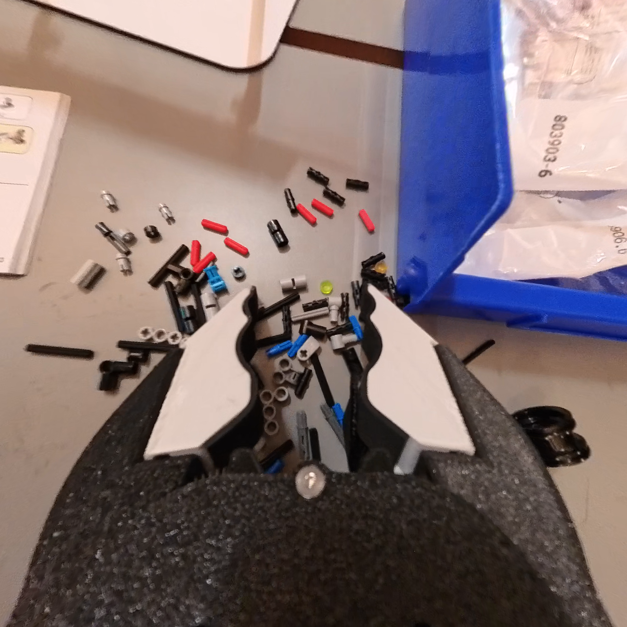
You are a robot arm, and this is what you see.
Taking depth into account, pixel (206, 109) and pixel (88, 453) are 21.7 cm apart.
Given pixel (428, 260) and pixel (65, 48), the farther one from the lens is pixel (65, 48).
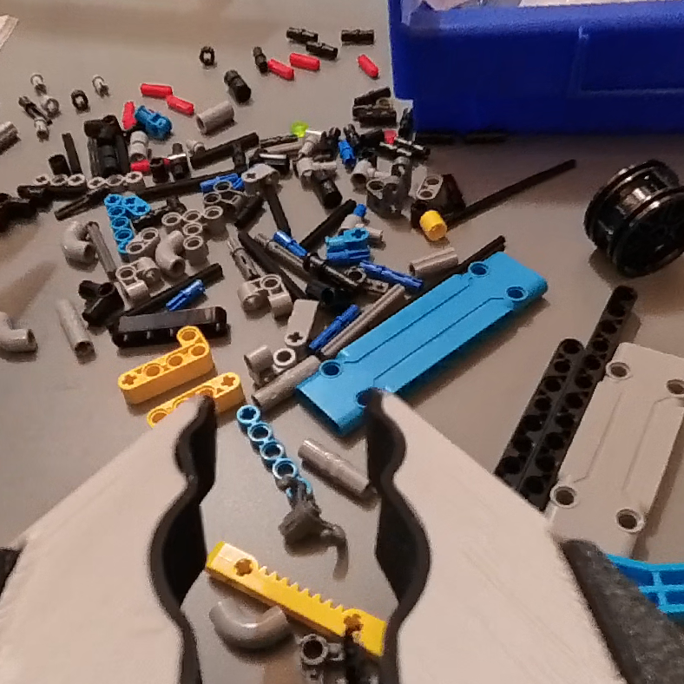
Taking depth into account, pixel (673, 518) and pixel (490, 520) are 11.4 cm apart.
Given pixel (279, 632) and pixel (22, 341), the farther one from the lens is pixel (22, 341).
